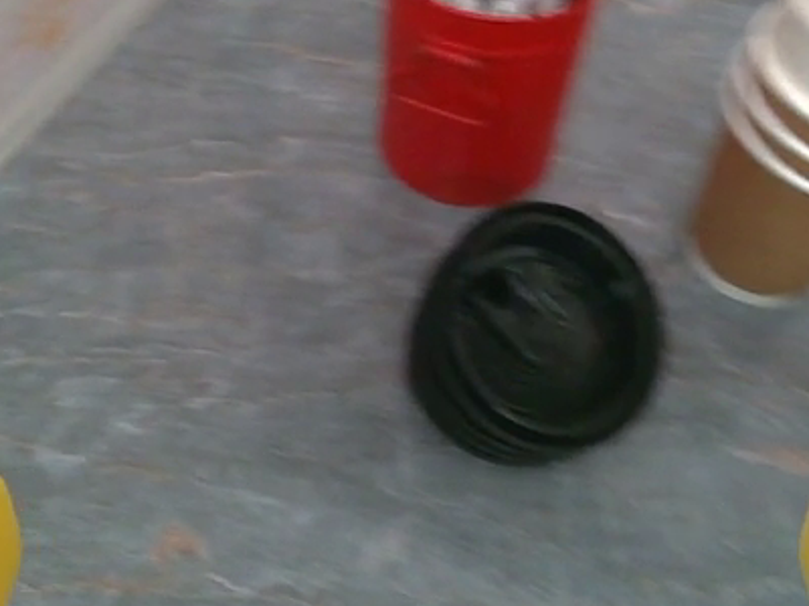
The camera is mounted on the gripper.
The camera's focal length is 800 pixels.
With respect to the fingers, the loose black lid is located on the right.
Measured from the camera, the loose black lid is 29.4 cm away.
